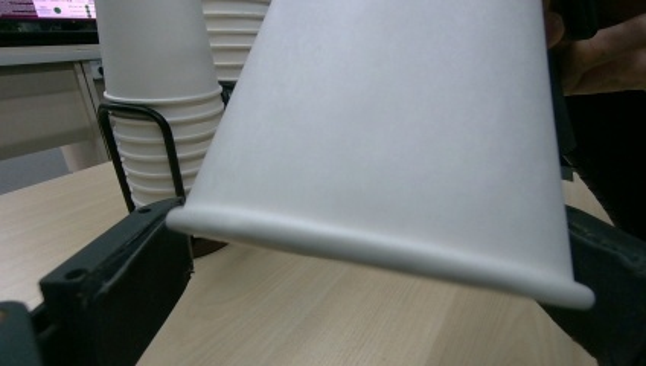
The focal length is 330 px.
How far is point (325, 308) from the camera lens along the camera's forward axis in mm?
233

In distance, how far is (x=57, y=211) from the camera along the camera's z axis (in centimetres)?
35.1

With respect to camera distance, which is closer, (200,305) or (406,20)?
(406,20)

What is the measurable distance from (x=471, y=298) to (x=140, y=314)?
234 mm

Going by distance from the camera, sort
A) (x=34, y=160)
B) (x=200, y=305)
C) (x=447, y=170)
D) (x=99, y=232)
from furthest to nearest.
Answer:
1. (x=34, y=160)
2. (x=99, y=232)
3. (x=200, y=305)
4. (x=447, y=170)

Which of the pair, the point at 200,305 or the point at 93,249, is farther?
the point at 200,305

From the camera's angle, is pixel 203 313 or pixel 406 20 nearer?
pixel 406 20

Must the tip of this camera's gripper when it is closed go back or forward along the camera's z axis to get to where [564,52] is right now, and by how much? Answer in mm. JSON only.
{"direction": "forward", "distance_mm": 40}

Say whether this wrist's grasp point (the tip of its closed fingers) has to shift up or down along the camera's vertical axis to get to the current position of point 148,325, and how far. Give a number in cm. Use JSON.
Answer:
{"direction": "down", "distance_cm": 2.4}

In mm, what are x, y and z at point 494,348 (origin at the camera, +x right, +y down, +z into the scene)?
(108, 104, 204)

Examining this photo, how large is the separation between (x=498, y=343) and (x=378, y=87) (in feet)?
0.703

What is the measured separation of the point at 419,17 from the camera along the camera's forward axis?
0.213 feet

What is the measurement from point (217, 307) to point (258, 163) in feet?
0.670

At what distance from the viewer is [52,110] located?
1.376 metres

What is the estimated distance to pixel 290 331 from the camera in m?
0.215

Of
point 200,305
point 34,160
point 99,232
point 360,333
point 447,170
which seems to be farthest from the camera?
point 34,160

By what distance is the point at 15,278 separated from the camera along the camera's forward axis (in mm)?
260

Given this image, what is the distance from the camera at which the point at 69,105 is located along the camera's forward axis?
4.651ft

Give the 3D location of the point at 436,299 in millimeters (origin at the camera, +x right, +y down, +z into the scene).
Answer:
(84, 85, 239)

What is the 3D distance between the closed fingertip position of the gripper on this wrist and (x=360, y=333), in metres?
0.138

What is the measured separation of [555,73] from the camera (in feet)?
0.497

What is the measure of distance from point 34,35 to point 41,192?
4.668ft

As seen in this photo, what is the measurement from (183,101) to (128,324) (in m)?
0.204

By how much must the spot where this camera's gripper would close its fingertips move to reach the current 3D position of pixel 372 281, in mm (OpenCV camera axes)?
(29, 70, 144)

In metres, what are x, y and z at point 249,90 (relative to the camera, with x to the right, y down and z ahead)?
(-0.016, -0.020, 0.071)

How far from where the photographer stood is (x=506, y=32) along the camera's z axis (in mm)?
68

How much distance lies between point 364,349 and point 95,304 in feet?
0.596
